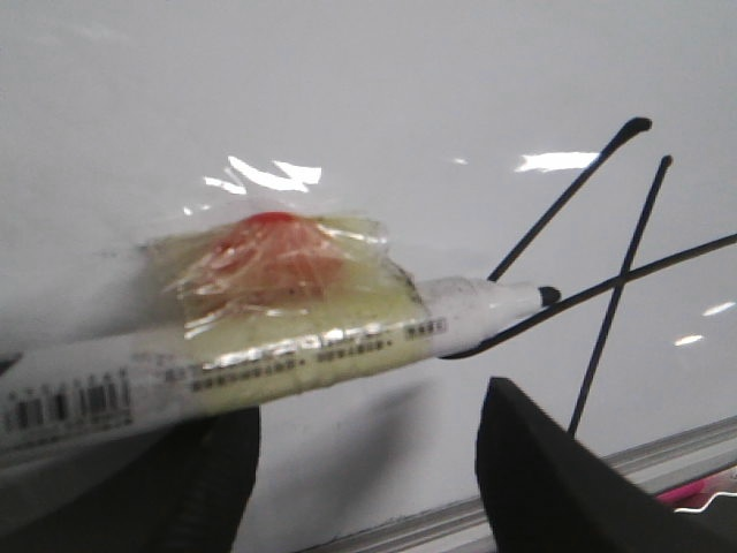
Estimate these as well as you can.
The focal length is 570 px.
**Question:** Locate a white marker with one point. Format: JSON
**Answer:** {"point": [289, 347]}

